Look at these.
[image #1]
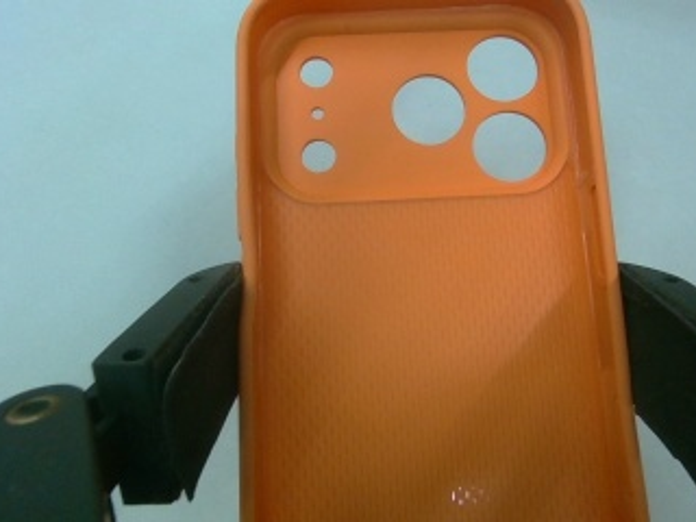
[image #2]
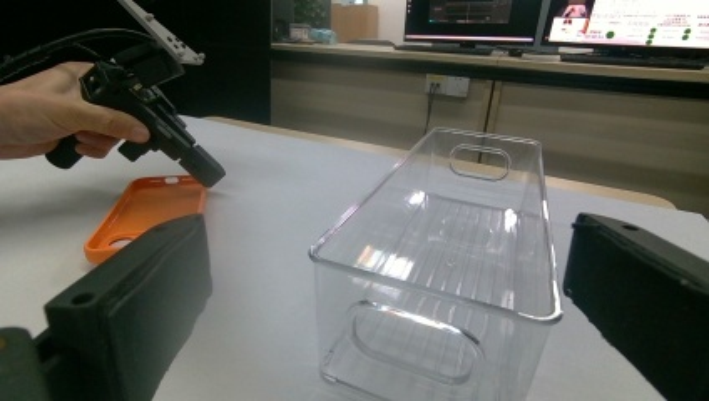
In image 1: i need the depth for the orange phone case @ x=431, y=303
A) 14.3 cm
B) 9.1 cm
B)
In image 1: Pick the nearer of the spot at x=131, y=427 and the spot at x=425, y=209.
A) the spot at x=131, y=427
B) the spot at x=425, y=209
A)
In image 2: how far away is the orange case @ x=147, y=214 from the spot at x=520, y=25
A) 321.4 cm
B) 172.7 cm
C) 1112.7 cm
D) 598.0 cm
B)
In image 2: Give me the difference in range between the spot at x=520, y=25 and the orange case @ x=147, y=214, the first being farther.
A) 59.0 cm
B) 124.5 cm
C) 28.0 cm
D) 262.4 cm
B)
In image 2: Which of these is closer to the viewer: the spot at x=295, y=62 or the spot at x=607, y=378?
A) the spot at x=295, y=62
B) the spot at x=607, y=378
B)
